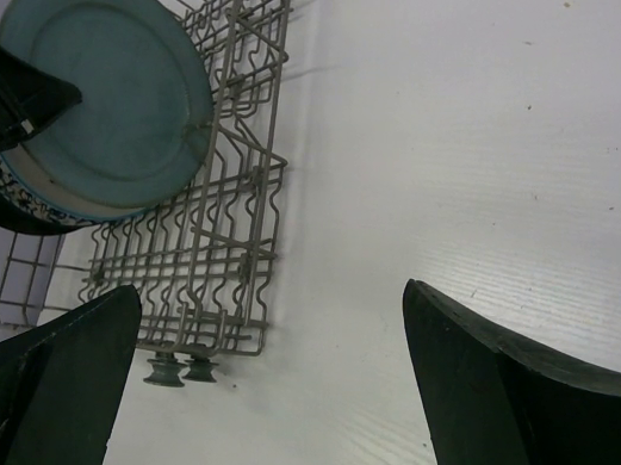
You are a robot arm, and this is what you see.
Poking the teal plate at <106, 86> so it moves toward the image's vertical centre line: left or right side? Answer: left
Ignoring the half of the frame that the part of the teal plate at <106, 86> is in, which half remains to look at, left or right? Answer: right
